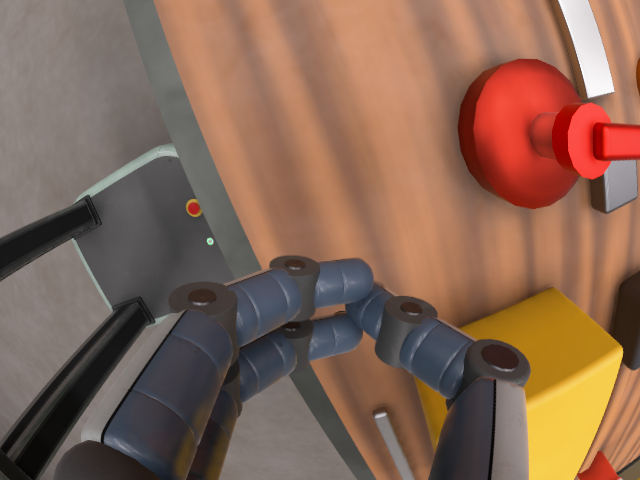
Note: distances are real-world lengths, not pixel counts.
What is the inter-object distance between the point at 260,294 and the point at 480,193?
161mm

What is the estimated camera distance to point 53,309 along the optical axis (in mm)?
1234

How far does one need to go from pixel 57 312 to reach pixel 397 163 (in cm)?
178.8

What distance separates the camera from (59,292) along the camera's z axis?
1.198m

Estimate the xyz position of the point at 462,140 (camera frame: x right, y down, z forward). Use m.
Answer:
(0.083, -0.058, 0.169)

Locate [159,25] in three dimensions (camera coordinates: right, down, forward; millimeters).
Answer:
(-98, -131, 150)

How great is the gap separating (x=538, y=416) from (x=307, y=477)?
2.018 m

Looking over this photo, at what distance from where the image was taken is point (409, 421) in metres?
0.254

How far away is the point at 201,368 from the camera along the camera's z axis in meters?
0.055

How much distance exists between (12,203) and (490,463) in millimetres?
1821

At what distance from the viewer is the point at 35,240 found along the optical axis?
21.97 inches

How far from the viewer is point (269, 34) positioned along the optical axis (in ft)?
0.510

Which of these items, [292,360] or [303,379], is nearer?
[292,360]

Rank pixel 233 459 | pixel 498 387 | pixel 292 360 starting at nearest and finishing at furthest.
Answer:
pixel 498 387
pixel 292 360
pixel 233 459

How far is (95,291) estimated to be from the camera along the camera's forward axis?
46.72 inches

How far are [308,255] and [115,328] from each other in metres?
0.814

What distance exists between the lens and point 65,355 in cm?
133.8

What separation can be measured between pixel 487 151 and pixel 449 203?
0.045m

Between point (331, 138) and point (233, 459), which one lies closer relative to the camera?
point (331, 138)

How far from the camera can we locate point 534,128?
13.8 centimetres

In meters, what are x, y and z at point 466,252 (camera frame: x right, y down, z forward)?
(0.096, 0.008, 0.198)

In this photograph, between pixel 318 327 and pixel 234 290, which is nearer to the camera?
pixel 234 290

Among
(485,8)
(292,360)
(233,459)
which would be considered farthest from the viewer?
(233,459)
